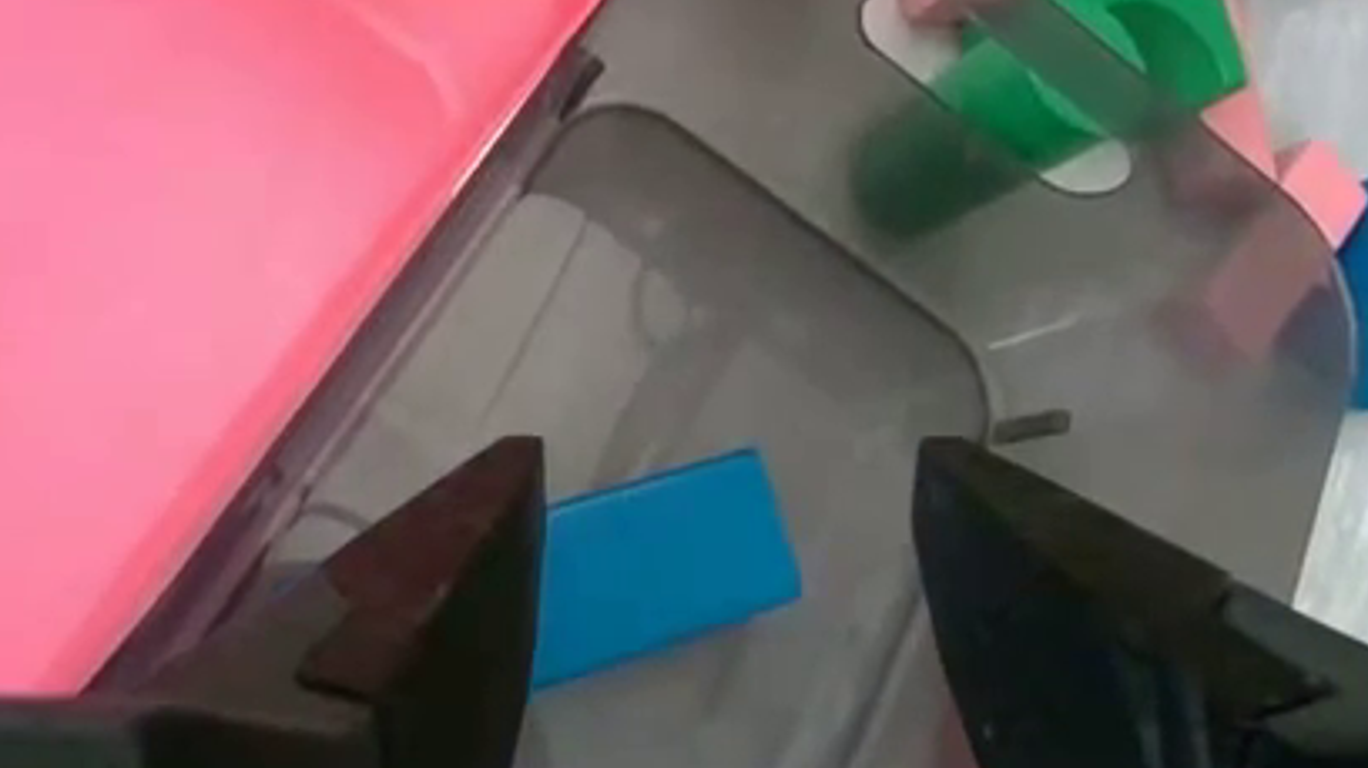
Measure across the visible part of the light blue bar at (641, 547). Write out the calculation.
Real size ≈ 2.9 cm
Endpoints: (622, 485), (672, 645)
Apparent size = √((672 - 622)² + (645 - 485)²) = 168 px
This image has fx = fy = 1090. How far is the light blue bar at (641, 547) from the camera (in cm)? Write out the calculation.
Depth = focal length × real size / apparent size = 1090 × 2.9 / 168 = 18.8 cm
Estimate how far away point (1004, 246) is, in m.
0.231
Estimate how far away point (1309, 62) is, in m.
0.327
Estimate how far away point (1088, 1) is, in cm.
25.7
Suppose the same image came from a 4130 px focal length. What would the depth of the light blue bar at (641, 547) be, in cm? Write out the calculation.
Depth = focal length × real size / apparent size = 4130 × 2.9 / 168 = 71.3 cm
